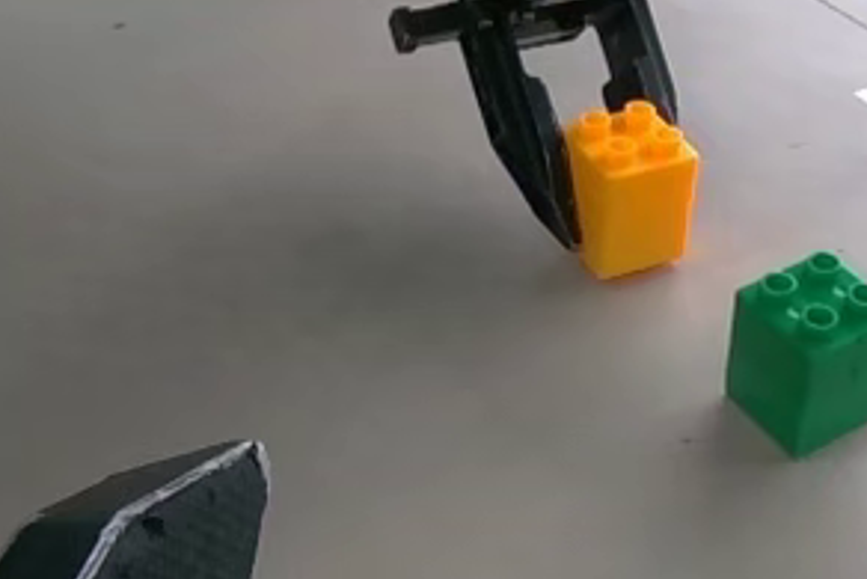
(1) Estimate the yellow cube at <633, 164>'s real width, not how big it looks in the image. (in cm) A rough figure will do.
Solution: Around 3cm, I'd say.
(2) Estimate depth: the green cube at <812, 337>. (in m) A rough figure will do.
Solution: Roughly 0.28m from the viewpoint.
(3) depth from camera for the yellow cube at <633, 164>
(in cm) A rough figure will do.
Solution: Around 33cm.
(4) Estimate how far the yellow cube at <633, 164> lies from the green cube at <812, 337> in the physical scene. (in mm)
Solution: approx 81mm
